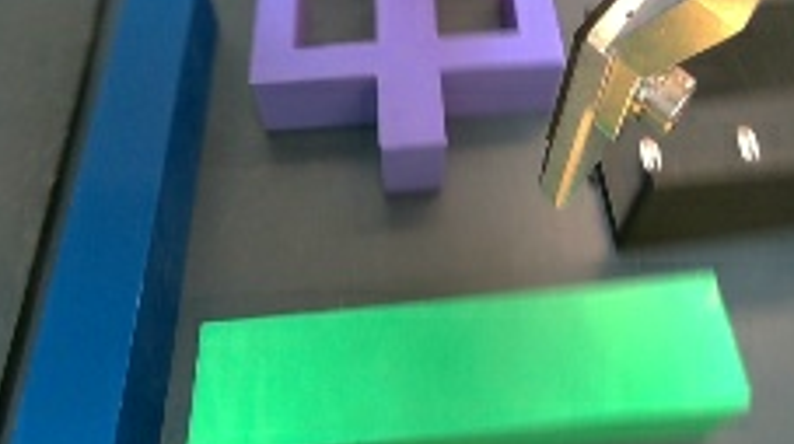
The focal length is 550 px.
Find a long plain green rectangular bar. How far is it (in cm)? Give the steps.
Pixel: (645, 361)
Edges: (192, 408), (735, 350)
Size in the image = sqrt((735 - 192)^2 + (408 - 350)^2) = 546 px
Physical size ≈ 19.8 cm
Distance from the camera = focal length * physical size / size in the image = 550 * 19.8 / 546 = 19.9 cm
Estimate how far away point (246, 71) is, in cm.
30.9
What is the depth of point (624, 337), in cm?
20.2
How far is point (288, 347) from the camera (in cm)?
20.3
